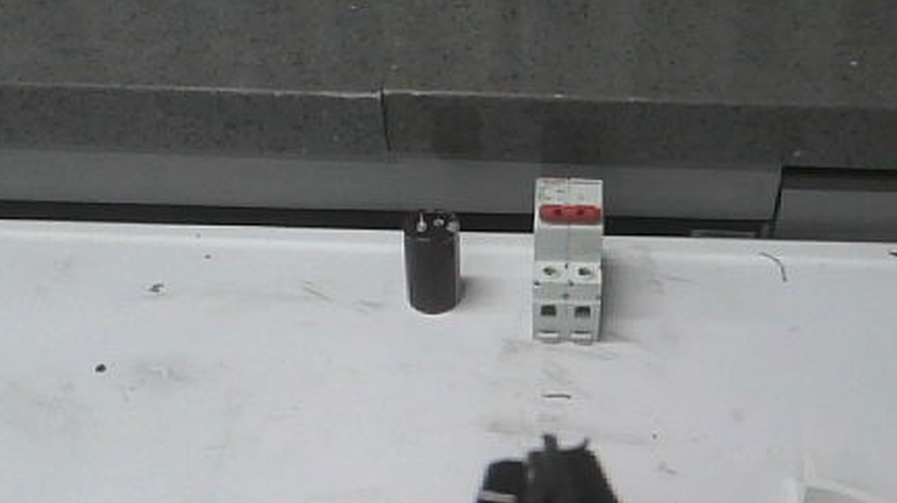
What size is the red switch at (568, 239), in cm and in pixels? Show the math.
True size ≈ 8.5 cm
Endpoints: (568, 179), (568, 340)
Size in the image = 340 - 179 = 161 px
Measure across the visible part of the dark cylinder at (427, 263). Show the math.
True size ≈ 2.9 cm
Endpoints: (404, 263), (458, 263)
Size in the image = 458 - 404 = 54 px
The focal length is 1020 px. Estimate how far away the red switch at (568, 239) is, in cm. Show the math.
Depth = focal length * true size / size in the image = 1020 * 8.5 / 161 = 53.9 cm
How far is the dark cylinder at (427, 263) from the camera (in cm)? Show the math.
Depth = focal length * true size / size in the image = 1020 * 2.9 / 54 = 54.8 cm
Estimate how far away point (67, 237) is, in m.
0.612
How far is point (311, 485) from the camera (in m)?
0.467
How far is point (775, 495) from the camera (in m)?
0.464
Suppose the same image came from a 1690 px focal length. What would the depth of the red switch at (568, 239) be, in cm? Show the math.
Depth = focal length * true size / size in the image = 1690 * 8.5 / 161 = 89.2 cm
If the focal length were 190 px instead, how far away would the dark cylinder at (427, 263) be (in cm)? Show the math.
Depth = focal length * true size / size in the image = 190 * 2.9 / 54 = 10.2 cm
